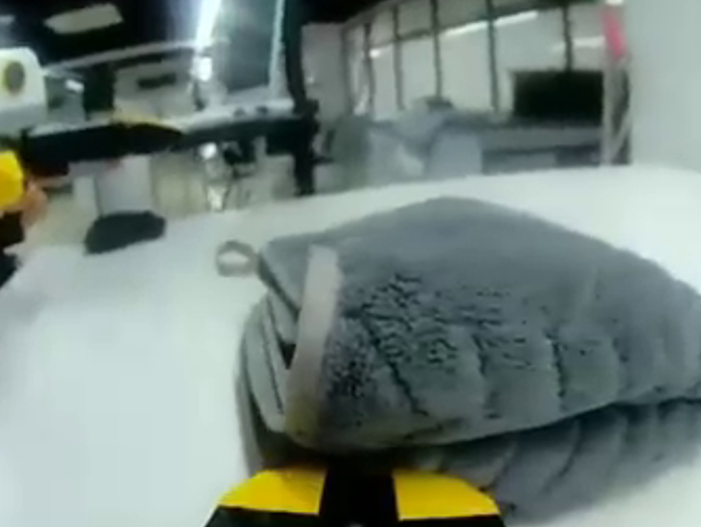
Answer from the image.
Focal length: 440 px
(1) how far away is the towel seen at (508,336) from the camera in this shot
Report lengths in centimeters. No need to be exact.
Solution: 9 centimeters from the camera.
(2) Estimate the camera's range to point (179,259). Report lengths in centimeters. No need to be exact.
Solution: It's roughly 39 centimeters from the lens.
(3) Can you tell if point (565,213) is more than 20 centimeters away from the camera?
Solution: yes
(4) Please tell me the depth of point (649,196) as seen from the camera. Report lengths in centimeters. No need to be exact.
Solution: Roughly 52 centimeters from the viewpoint.
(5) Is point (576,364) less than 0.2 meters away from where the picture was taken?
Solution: yes
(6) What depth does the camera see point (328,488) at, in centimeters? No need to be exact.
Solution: Roughly 9 centimeters from the viewpoint.
